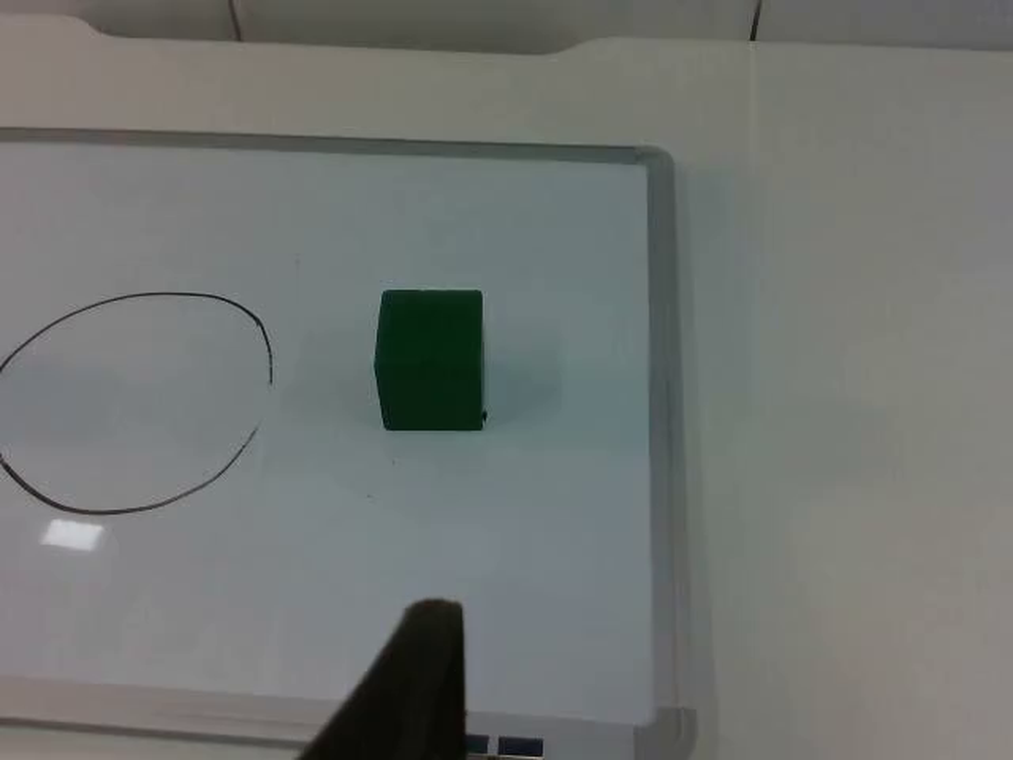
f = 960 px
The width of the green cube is 5 cm.
